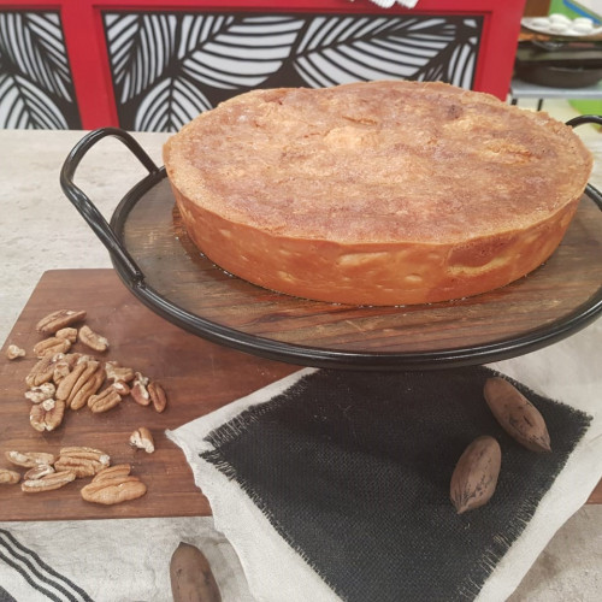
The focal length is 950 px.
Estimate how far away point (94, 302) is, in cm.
63.5
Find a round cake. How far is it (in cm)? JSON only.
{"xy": [377, 189], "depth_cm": 51.8}
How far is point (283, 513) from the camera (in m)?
0.508
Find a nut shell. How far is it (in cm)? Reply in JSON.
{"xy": [476, 474], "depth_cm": 50.6}
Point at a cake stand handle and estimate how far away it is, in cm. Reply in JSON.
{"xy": [92, 207], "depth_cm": 49.7}
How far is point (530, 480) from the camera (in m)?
0.520
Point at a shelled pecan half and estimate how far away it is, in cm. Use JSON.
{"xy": [59, 320], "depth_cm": 60.8}
